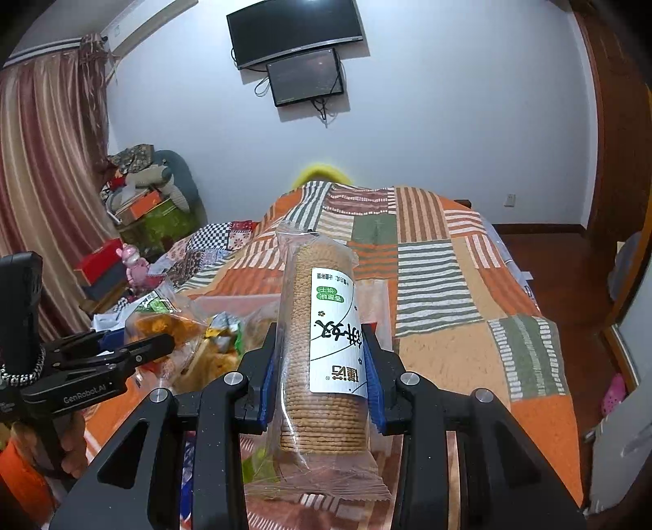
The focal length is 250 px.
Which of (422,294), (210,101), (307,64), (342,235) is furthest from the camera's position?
(210,101)

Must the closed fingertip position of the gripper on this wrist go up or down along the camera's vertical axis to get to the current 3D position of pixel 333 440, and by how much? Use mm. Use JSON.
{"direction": "down", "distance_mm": 23}

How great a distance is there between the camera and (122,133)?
55.00 inches

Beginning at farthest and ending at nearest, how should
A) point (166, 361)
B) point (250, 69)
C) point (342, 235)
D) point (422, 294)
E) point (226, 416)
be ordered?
point (250, 69)
point (342, 235)
point (422, 294)
point (166, 361)
point (226, 416)

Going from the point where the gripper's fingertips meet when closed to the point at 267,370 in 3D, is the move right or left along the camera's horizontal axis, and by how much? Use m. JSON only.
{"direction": "left", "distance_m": 0.020}

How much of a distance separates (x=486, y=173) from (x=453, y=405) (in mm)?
1659

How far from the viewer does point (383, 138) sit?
1.260 m

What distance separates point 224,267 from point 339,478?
580mm

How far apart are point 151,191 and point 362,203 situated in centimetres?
148.8

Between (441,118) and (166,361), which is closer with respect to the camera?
(166,361)

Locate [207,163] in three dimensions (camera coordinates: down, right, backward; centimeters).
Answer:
(-73.6, -76.5, -150.7)

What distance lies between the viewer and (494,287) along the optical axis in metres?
0.341

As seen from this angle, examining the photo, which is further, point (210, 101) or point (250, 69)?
point (210, 101)

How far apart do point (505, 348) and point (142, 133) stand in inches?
90.24

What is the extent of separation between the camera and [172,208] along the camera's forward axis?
1459mm

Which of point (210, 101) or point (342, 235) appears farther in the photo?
point (210, 101)

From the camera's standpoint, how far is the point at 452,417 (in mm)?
62

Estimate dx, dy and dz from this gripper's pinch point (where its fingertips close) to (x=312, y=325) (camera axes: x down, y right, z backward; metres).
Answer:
(-0.014, -0.004, 0.029)

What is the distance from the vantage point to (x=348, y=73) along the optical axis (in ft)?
3.477

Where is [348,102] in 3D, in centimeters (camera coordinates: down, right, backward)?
(-93.4, 16.3, -116.8)

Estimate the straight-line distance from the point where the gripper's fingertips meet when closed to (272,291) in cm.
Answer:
37.2

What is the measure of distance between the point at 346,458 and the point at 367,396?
0.026 meters

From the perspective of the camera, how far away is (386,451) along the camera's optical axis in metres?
0.171

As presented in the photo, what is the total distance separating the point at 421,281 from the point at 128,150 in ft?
7.066

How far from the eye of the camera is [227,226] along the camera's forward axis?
1.036 metres

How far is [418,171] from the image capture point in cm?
133.2

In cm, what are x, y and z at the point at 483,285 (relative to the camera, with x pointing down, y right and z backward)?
(2.6, 27.5, -35.6)
